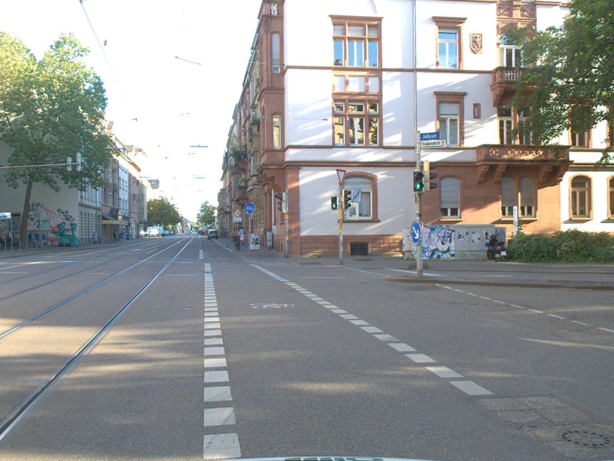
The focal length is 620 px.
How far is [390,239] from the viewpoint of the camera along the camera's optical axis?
33.7m

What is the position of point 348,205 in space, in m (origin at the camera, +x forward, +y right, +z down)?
(27.80, 1.84, -1.05)

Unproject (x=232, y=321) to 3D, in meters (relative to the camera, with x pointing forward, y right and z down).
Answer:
(9.98, -1.20, 1.40)

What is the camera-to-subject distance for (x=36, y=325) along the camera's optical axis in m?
10.3

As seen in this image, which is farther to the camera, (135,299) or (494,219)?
(494,219)

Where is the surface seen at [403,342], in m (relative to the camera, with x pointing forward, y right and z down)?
(8.36, 1.29, 1.43)

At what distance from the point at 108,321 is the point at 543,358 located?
705cm

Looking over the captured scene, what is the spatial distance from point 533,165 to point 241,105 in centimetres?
4437

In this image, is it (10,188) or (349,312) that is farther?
(10,188)

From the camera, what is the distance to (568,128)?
29.0 meters

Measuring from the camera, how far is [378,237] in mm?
33693

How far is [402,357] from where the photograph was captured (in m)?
7.33

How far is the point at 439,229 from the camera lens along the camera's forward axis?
2968cm

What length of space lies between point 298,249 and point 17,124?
33.4m

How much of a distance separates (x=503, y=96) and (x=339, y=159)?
10105 millimetres

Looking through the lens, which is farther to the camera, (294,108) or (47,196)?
(47,196)

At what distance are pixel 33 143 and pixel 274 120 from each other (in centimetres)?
4002

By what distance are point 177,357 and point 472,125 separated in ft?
98.5

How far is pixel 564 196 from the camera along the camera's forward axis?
35.6 metres

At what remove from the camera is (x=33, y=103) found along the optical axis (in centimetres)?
5581

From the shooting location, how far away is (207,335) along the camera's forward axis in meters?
8.86

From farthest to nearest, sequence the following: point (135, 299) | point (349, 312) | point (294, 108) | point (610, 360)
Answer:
point (294, 108) → point (135, 299) → point (349, 312) → point (610, 360)

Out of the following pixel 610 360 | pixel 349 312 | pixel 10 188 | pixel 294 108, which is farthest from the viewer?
pixel 10 188
